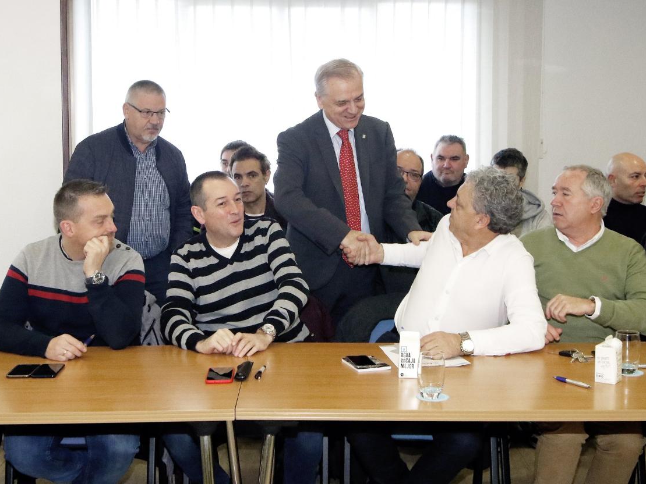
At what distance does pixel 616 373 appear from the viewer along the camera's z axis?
2.09 m

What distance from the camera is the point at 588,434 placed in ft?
8.53

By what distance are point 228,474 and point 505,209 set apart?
1.51m

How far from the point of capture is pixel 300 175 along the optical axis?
342 cm

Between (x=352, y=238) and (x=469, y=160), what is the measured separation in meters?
3.02

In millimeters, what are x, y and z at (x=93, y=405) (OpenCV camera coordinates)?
(-616, 440, 1869)

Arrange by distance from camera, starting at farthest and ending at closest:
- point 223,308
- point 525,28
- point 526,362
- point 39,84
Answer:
1. point 525,28
2. point 39,84
3. point 223,308
4. point 526,362

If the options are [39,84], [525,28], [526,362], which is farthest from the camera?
[525,28]

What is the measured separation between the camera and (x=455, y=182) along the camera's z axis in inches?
189

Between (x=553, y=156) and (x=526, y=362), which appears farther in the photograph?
(x=553, y=156)

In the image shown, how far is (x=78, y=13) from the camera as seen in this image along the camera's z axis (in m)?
5.37

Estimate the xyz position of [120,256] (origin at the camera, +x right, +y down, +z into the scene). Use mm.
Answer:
(-789, 58, 2720)

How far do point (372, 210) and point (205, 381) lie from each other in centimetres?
164

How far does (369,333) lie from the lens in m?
2.79

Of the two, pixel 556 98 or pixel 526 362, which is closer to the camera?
pixel 526 362

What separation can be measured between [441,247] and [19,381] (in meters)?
1.58

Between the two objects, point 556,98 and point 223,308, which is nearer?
point 223,308

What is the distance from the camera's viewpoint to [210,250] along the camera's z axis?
2844 mm

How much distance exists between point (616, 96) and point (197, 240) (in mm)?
4460

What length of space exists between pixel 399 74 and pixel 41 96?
277 cm

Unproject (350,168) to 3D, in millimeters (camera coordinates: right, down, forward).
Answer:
(140, -368, 3483)

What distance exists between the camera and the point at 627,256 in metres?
2.82

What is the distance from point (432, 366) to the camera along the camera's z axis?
1.96m
